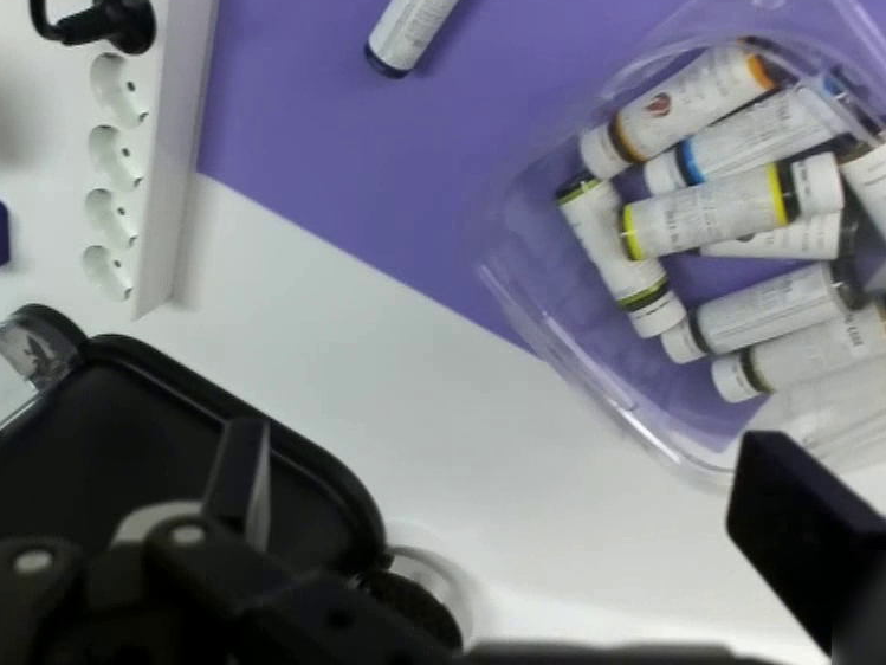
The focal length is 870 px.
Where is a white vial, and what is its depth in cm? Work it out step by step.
Pixel: (588, 197)
Opposite edges: (575, 178), (667, 330)
Size in the image = √((667 - 575)² + (330 - 178)²) = 178 px
True size ≈ 7.9 cm
Depth = focal length · true size / size in the image = 870 · 7.9 / 178 = 38.6 cm
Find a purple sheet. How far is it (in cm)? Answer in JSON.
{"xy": [362, 153], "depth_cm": 44.7}
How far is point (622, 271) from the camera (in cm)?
37.8
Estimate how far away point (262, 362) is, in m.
0.573
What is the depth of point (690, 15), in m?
0.315
